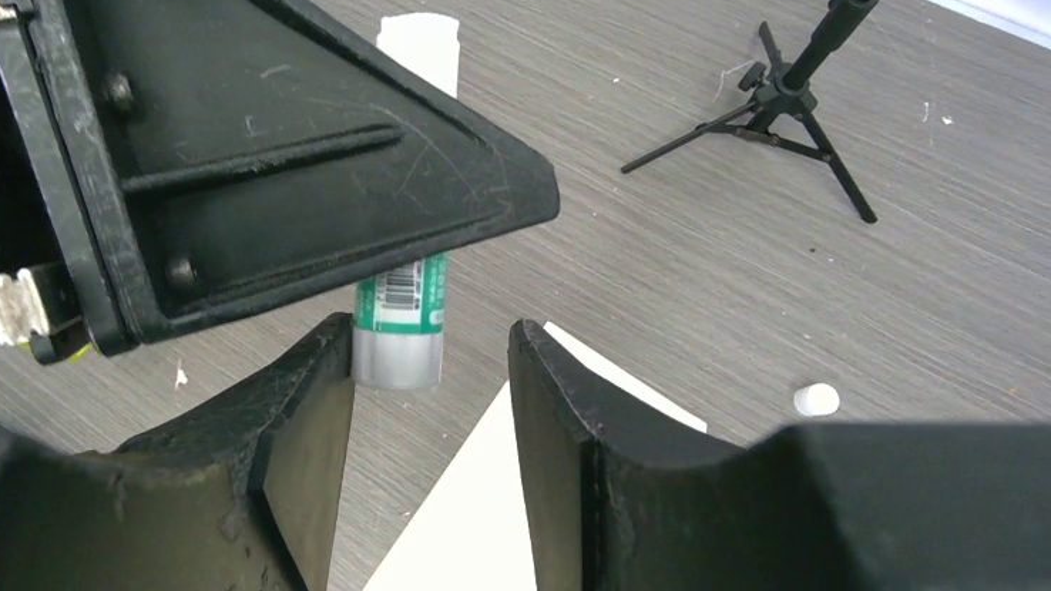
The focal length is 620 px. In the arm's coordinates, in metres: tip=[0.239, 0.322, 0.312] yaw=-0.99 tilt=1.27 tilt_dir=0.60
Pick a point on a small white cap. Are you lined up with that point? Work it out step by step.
Small white cap: at (816, 399)
Spot straight below the gripper: (430, 332)
Offset right in the picture ≈ 0.236 m
Offset up in the picture ≈ 0.026 m, ignoring height (the point only appears below the landing spot because of the viewpoint)
Picture right, in the arm's axes = (cos(yaw), sin(yaw)) = (cos(-0.99), sin(-0.99)) = (0.549, -0.836)
Picture up, in the arm's axes = (-sin(yaw), cos(yaw)) = (0.836, 0.549)
Move = offset right · picture right + offset up · picture up = 0.236 · (0.549, -0.836) + 0.026 · (0.836, 0.549) = (0.151, -0.183) m
Target = tip + move = (0.239, 0.322) + (0.151, -0.183) = (0.390, 0.139) m
Length of the move = √(0.151² + (-0.183)²) = 0.237 m
Lined up (within 0.02 m)? 0.237 ≥ 0.02, so no
